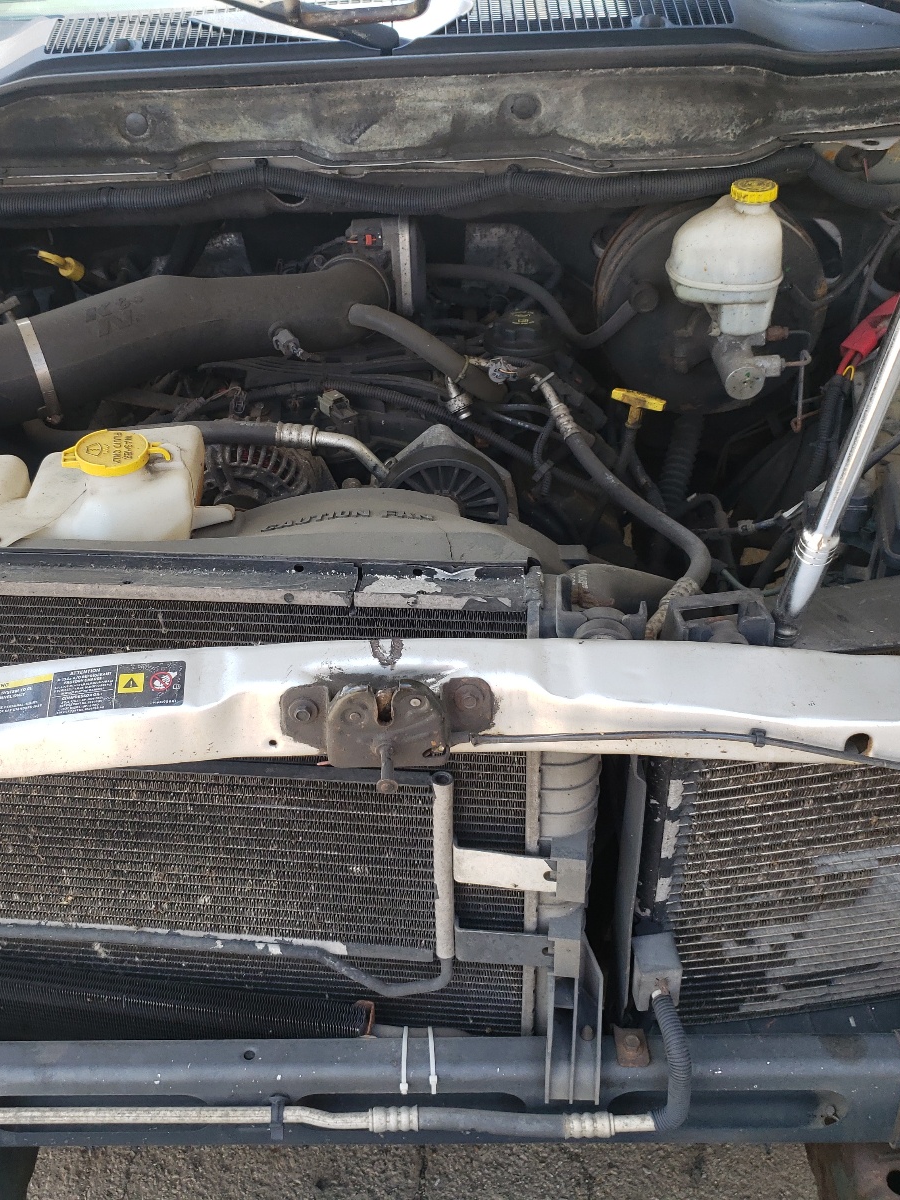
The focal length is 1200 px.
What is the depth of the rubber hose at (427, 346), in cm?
121.5
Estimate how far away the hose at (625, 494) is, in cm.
126.5
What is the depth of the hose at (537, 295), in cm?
144.0
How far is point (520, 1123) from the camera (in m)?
1.048
